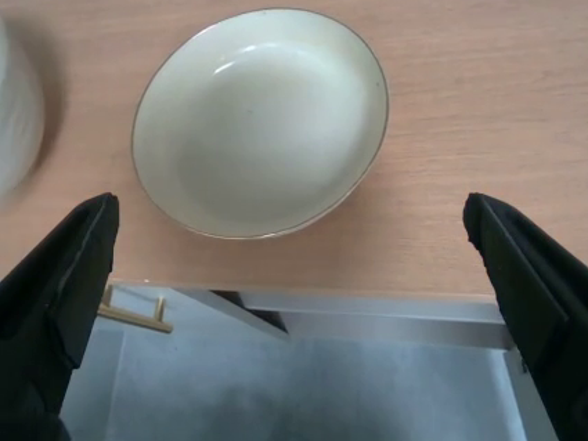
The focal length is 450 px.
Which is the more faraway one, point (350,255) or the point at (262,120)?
The point at (262,120).
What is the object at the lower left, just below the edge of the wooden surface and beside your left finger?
It is a gold-coloured bar handle.
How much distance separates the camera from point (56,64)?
Approx. 312 mm.
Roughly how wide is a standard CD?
A standard CD is about 12 centimetres across.
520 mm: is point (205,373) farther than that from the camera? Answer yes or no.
Yes.
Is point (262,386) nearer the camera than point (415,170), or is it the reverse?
Point (415,170).
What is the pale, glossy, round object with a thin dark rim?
It is a shallow dish, like a plate or a low bowl.
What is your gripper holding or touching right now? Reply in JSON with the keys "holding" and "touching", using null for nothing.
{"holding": null, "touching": null}
